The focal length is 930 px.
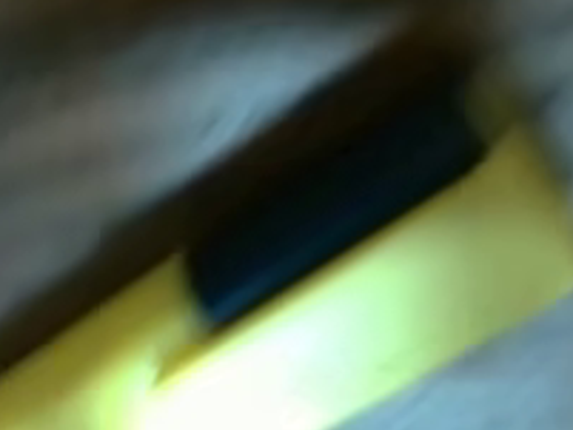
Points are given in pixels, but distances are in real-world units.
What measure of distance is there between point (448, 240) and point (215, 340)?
24 millimetres

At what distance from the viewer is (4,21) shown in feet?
0.284

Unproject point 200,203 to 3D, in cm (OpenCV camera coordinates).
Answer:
(-0.9, -0.1, 9.7)

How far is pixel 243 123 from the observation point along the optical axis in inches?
3.60

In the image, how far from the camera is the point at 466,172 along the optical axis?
0.080 meters

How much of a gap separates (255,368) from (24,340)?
0.110 feet

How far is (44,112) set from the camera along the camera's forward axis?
91mm

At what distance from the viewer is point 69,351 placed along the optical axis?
0.099 metres

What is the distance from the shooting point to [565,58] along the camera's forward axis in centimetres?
8.7

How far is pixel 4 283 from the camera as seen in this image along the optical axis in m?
0.103

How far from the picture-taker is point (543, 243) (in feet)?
0.269

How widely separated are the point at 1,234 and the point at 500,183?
53 millimetres

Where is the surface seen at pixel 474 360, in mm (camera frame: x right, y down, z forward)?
(22, 17, 108)

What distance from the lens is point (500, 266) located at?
0.082 m

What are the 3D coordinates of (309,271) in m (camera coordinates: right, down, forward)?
(0.002, 0.005, 0.085)
